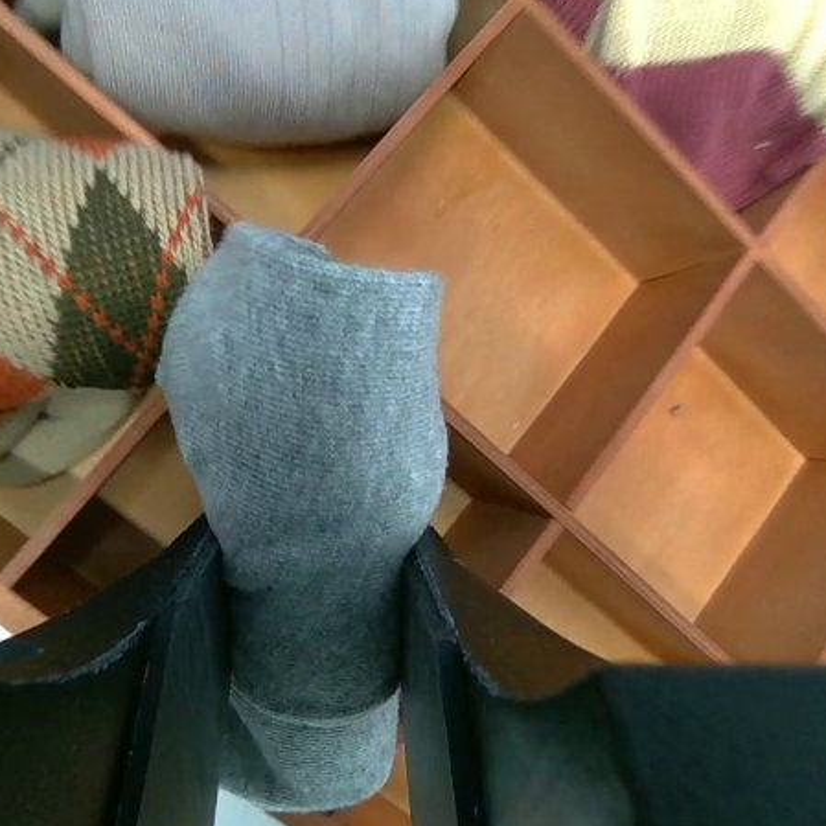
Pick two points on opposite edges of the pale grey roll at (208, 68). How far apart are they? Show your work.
Actual size ≈ 7.6 cm
Edges: (81, 68), (440, 68)
Apparent size = 440 − 81 = 359 px
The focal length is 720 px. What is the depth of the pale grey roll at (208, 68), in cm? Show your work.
Distance from the camera = focal length × actual size ÷ apparent size = 720 × 7.6 ÷ 359 = 15.2 cm
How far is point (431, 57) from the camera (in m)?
0.157
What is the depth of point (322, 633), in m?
0.116
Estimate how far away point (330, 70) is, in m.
0.148
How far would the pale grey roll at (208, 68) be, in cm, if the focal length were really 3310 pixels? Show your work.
Distance from the camera = focal length × actual size ÷ apparent size = 3310 × 7.6 ÷ 359 = 70.1 cm
